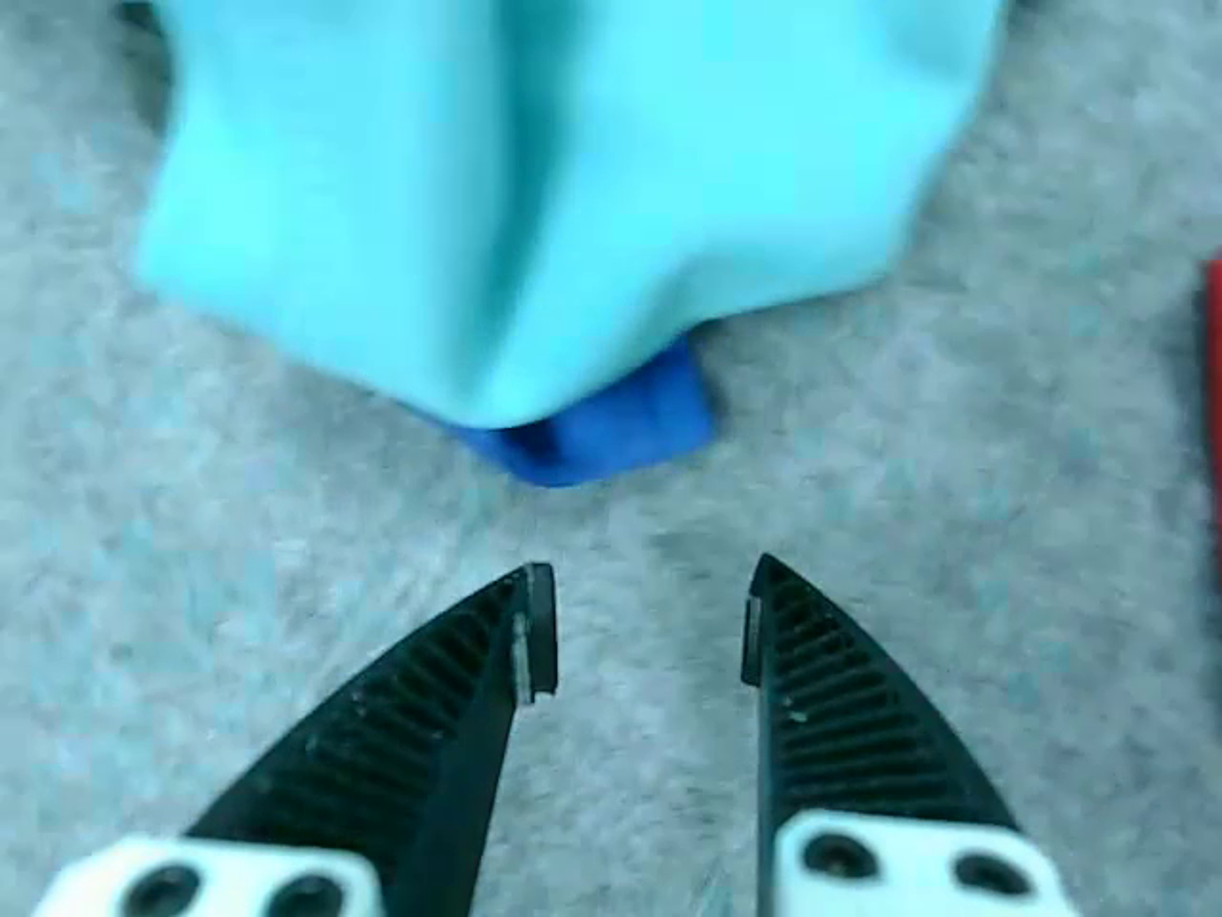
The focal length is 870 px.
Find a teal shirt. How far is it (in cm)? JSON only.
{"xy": [556, 172], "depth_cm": 10.7}
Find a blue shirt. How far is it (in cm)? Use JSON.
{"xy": [602, 426], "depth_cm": 15.0}
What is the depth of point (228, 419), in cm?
15.8
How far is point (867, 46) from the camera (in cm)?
10.8
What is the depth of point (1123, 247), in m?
0.167
